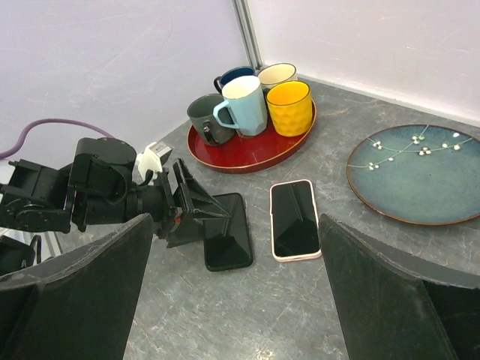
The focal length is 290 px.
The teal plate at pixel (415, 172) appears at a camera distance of 47.1 cm.
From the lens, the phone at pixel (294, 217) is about 47.7 cm away.
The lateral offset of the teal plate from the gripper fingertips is 29.0 cm to the right.
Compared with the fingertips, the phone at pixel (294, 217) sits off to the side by 9.4 cm to the right.
